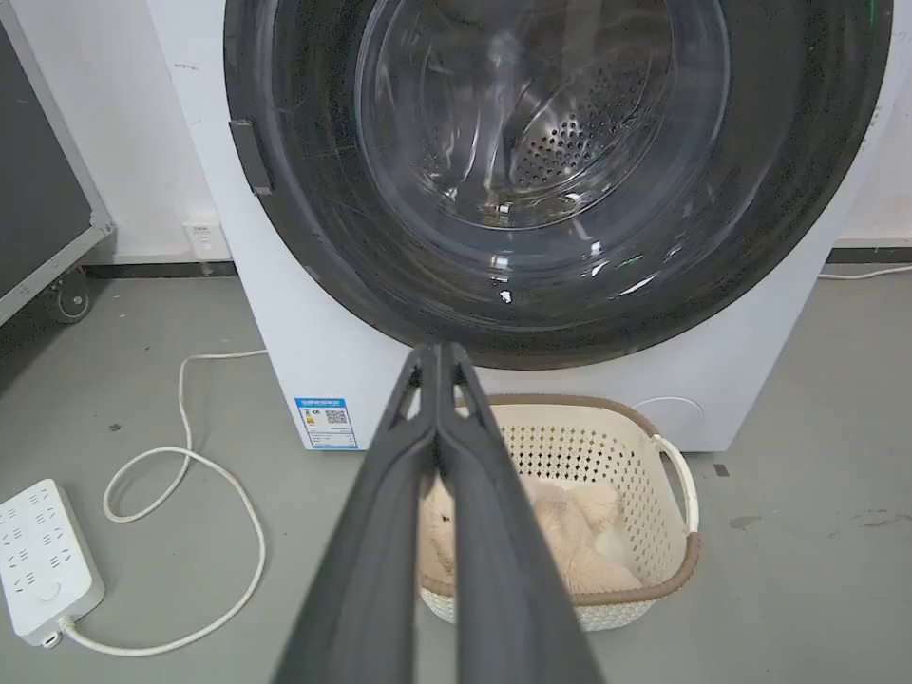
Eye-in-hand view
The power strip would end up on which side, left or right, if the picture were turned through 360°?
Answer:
Left.
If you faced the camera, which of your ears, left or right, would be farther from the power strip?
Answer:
Left.
